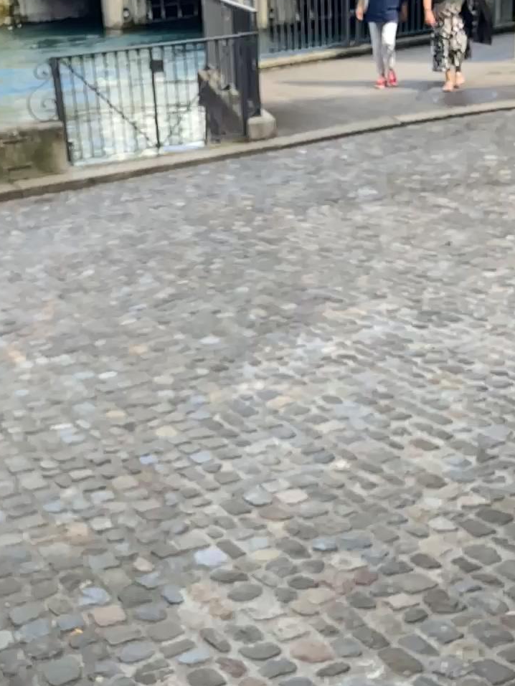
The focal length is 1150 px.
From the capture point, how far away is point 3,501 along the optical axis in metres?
3.79

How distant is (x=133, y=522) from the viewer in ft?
11.6

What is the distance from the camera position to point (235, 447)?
408 cm

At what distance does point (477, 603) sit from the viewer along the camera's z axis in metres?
2.92

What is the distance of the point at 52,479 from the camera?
3924 millimetres

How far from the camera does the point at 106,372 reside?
4.93 meters

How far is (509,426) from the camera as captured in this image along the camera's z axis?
406 cm

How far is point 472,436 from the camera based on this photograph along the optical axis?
157 inches

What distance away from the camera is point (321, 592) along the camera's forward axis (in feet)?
9.95
